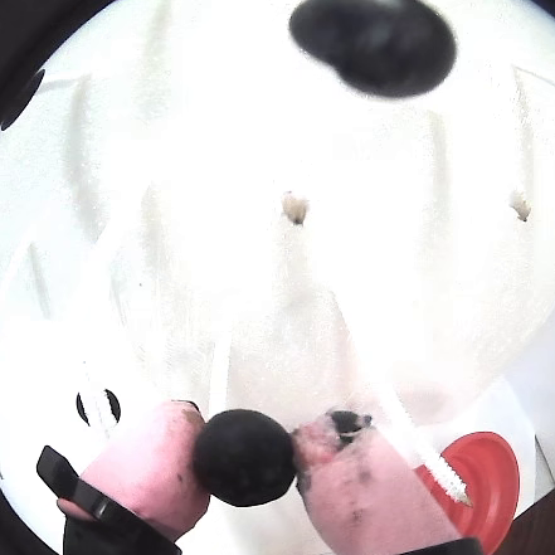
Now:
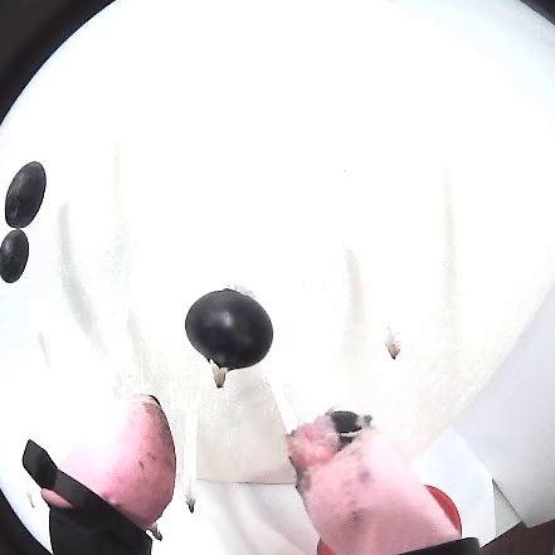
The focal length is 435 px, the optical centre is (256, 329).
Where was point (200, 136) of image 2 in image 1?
out of view
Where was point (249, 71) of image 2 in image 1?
out of view
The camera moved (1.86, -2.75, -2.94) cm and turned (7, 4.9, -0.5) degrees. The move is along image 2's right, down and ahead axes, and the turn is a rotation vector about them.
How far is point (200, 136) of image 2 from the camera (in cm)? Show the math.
Match in image 1: out of view, so can't triangulate
Estimated depth ≈ 13.3 cm
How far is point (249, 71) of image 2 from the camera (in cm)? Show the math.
Match in image 1: out of view, so can't triangulate
Estimated depth ≈ 13.3 cm
